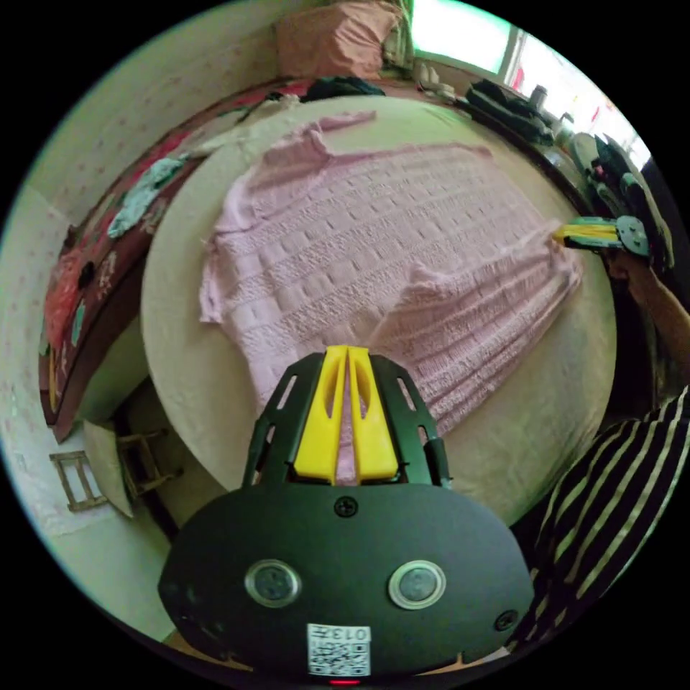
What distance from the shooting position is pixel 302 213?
23.0cm

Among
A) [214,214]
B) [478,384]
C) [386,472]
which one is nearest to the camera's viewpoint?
[386,472]

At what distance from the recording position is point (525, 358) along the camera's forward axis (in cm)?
20.2

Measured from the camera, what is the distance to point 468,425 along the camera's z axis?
0.194m

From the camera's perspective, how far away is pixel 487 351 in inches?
7.19

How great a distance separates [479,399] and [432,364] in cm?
6.8

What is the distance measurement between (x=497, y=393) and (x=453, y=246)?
188 mm

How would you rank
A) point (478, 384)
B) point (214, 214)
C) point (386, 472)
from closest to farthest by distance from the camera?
point (386, 472)
point (478, 384)
point (214, 214)

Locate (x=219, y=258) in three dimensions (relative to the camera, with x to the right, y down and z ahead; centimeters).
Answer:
(-16.5, -12.0, 21.4)

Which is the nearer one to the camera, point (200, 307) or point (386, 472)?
point (386, 472)

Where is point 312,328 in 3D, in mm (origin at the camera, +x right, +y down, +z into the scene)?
(-36, -23, 202)

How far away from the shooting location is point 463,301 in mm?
187

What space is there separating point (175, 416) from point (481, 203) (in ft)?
1.803

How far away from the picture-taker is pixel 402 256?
8.38 inches

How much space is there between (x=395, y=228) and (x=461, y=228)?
0.097 metres

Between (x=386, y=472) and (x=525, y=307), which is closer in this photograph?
(x=386, y=472)

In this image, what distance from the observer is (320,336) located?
20.2 cm

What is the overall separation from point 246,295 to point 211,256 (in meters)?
0.094

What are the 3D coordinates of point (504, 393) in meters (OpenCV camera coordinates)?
(0.189, 0.050, 0.197)

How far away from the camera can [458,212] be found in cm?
22.5

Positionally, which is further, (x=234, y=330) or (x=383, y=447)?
(x=234, y=330)

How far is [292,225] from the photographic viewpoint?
0.227 m

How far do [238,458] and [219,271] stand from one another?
0.228 meters
